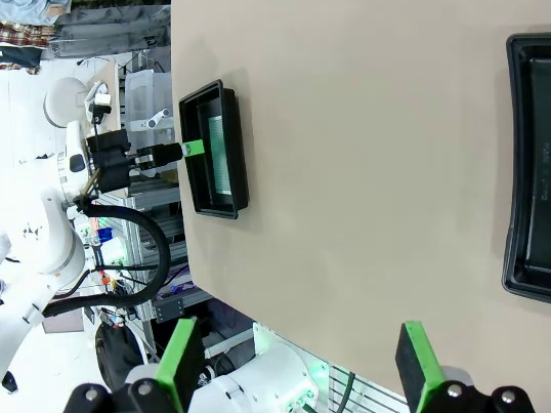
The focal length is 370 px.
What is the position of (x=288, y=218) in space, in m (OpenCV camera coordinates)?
(0.016, 0.015, 0.464)

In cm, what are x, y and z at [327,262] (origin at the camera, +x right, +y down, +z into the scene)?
(6.0, 6.6, 42.3)

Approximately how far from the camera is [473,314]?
0.288 metres

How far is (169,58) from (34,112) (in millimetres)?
1175

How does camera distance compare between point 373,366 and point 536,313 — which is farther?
point 373,366

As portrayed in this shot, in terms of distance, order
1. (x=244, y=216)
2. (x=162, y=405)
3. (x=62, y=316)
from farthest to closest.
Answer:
(x=62, y=316) → (x=244, y=216) → (x=162, y=405)

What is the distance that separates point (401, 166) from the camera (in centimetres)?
32.6

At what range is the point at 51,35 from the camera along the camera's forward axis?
1.759 m

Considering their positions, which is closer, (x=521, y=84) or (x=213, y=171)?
(x=521, y=84)

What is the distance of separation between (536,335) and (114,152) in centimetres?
55.9

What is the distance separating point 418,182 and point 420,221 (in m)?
0.036

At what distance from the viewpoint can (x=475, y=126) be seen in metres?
0.263

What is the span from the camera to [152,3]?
1.815 meters

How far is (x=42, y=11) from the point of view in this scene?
53.04 inches

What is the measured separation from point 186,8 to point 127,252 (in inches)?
49.15

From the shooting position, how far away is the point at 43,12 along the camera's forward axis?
4.478 feet

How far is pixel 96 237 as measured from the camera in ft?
5.626

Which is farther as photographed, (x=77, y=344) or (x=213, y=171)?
(x=77, y=344)

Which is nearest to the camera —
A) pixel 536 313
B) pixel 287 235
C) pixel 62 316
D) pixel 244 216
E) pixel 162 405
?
pixel 162 405

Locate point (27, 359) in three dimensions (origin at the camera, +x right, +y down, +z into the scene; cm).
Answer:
(-194.0, 113.5, 218.9)

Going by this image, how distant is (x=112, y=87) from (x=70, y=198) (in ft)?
3.605

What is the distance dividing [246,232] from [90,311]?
7.467 feet

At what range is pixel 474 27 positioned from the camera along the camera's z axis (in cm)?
24.4
